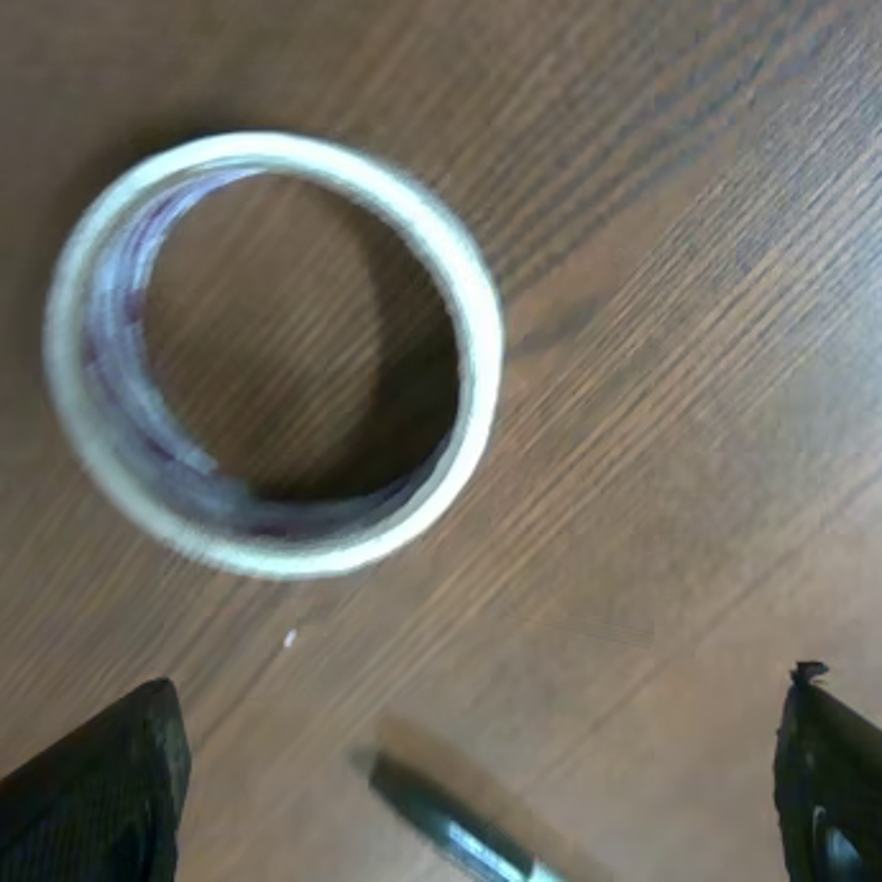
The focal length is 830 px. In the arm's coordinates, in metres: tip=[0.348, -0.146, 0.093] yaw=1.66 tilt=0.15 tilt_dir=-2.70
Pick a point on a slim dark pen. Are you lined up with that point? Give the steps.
Slim dark pen: pixel (466, 834)
Spot straight below the gripper: (508, 445)
Offset right in the image ≈ -0.010 m
Offset up in the image ≈ -0.112 m
Image right, in the arm's axes = (cos(yaw), sin(yaw)) = (cos(1.66), sin(1.66)) = (-0.089, 0.996)
Image up, in the arm's axes = (-sin(yaw), cos(yaw)) = (-0.996, -0.089)
Move = offset right * image right + offset up * image up = -0.010 * (-0.089, 0.996) + (-0.112) * (-0.996, -0.089) = (0.112, 0.000) m
New position = tip + move = (0.348, -0.146) + (0.112, 0.000) = (0.460, -0.146) m
Length of the move = sqrt(0.112^2 + 0.000^2) = 0.112 m
Lined up (within 0.02 m)? 0.112 >= 0.02, so no
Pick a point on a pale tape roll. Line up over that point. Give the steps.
Pale tape roll: pixel (249, 535)
Spot straight below the gripper: (508, 445)
Offset right in the image ≈ -0.056 m
Offset up in the image ≈ -0.015 m
Image right, in the arm's axes = (cos(yaw), sin(yaw)) = (cos(1.66), sin(1.66)) = (-0.089, 0.996)
Image up, in the arm's axes = (-sin(yaw), cos(yaw)) = (-0.996, -0.089)
Move = offset right * image right + offset up * image up = -0.056 * (-0.089, 0.996) + (-0.015) * (-0.996, -0.089) = (0.020, -0.054) m
New position = tip + move = (0.348, -0.146) + (0.020, -0.054) = (0.368, -0.200) m
Length of the move = sqrt(0.020^2 + (-0.054)^2) = 0.058 m
Lined up already (within 0.02 m)? 0.058 >= 0.02, so no
